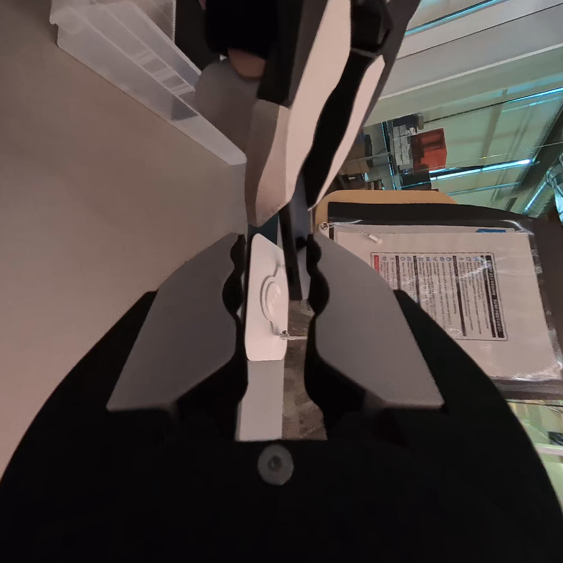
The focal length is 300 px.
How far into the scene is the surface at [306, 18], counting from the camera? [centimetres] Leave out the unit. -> 8.5
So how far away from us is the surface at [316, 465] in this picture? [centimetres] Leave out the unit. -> 5.3
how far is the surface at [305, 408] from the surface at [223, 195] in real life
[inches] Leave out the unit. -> 101.4
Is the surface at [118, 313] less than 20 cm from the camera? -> No
